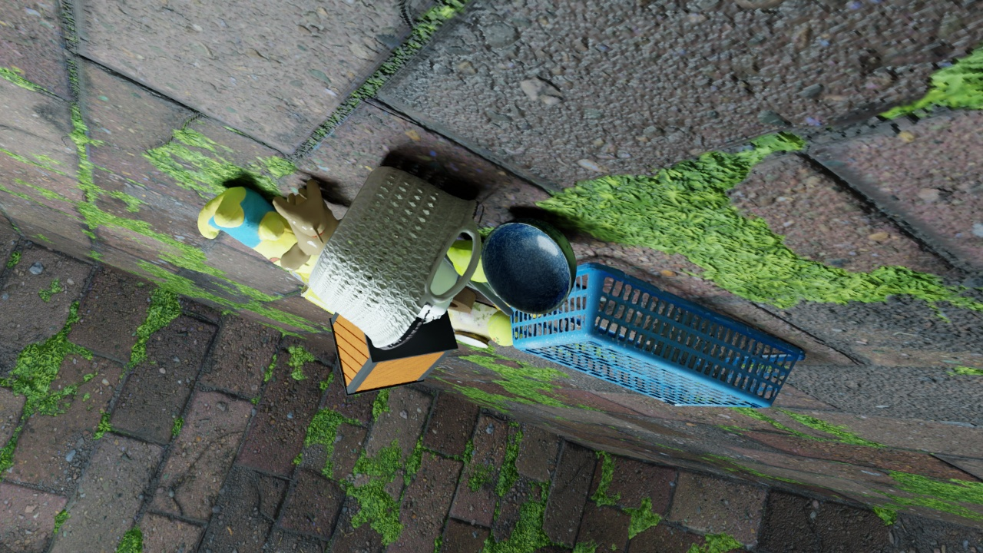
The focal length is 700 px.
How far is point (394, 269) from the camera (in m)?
0.744
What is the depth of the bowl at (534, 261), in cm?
80.6
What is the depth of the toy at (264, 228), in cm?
106.8
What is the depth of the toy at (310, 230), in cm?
93.1
